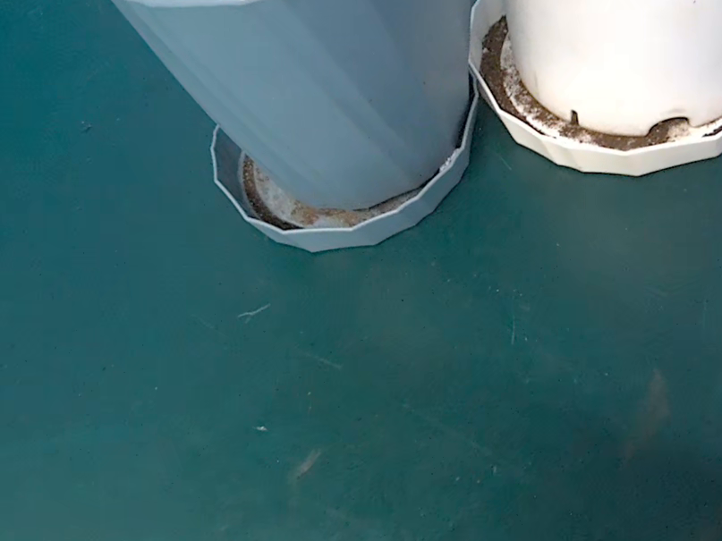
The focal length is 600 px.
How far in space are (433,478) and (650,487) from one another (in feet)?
0.270

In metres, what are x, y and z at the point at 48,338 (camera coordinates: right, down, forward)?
(-0.149, 0.031, 0.328)

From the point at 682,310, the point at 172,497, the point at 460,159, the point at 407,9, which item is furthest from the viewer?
the point at 460,159

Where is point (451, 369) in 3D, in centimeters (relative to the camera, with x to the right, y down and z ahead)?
(4.0, 3.9, 25.5)

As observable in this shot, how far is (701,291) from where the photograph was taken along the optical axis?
0.239m

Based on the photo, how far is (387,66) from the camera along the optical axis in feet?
0.741

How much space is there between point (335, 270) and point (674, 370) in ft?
0.527

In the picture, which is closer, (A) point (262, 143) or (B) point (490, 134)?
(A) point (262, 143)

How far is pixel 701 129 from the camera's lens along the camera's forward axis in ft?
0.865

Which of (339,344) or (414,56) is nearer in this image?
(414,56)

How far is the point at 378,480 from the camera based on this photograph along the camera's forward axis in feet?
0.789

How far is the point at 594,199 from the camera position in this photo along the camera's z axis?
0.278 m

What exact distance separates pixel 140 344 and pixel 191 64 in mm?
135

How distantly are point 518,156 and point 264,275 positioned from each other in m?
0.141

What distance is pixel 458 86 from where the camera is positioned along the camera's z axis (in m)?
0.266

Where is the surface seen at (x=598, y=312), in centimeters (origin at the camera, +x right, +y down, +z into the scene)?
(10.5, 1.7, 24.8)

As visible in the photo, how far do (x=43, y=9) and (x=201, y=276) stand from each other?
306mm

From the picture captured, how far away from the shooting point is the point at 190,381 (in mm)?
291

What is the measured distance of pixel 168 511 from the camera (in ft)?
0.855

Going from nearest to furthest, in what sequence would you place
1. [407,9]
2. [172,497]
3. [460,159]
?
[407,9] < [172,497] < [460,159]

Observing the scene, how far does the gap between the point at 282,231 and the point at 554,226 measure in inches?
5.17

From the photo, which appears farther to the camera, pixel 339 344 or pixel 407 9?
pixel 339 344

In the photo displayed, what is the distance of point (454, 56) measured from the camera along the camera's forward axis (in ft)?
0.820
